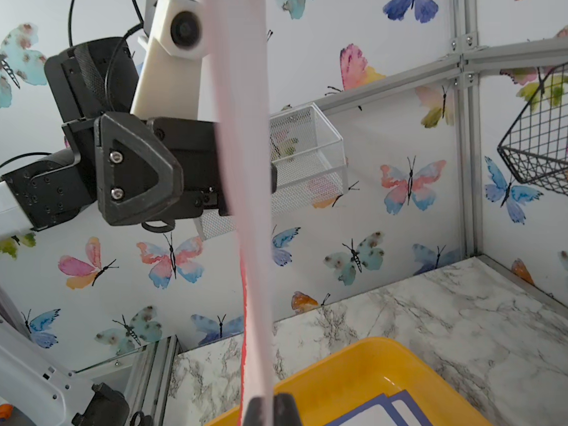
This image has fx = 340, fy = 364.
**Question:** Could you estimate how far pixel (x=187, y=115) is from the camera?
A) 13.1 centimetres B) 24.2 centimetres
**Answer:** B

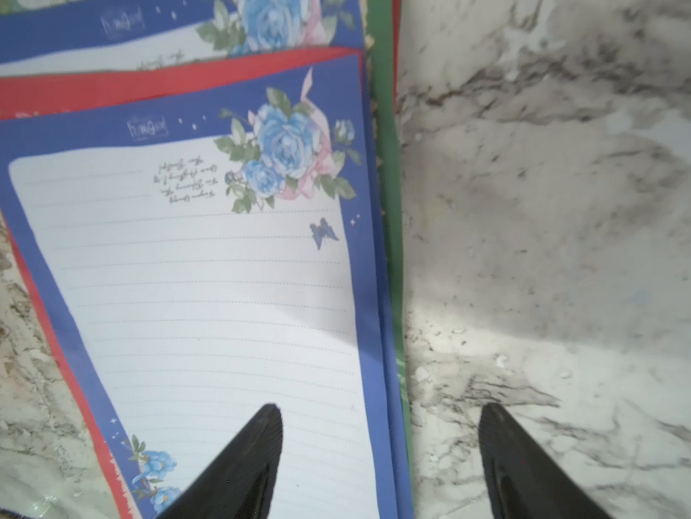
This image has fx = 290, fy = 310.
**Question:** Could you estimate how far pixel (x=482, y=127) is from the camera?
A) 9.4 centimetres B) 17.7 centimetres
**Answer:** A

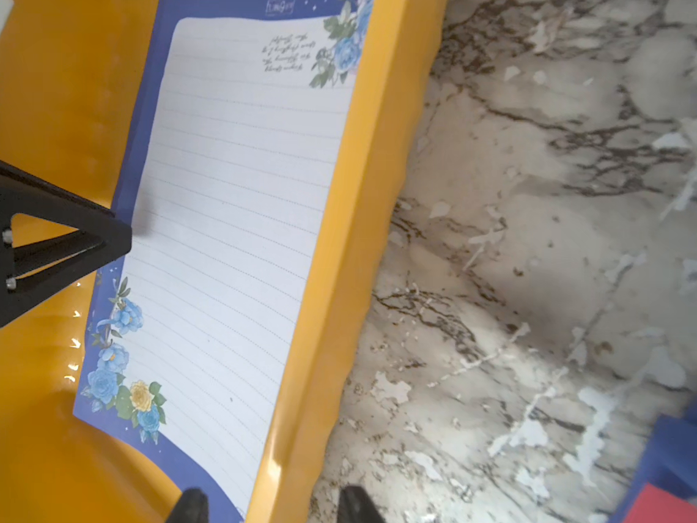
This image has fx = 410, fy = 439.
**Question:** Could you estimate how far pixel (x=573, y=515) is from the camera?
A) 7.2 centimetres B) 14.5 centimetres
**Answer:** B

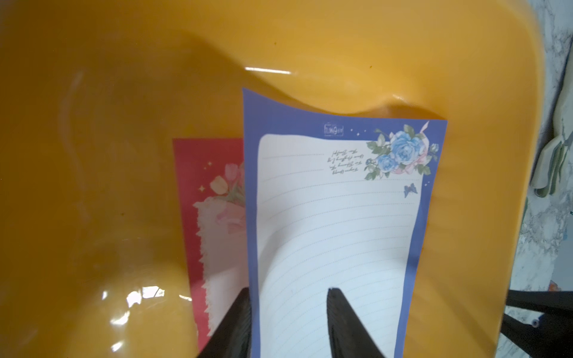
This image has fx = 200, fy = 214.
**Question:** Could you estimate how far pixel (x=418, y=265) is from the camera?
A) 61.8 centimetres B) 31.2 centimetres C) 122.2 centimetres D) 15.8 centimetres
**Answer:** D

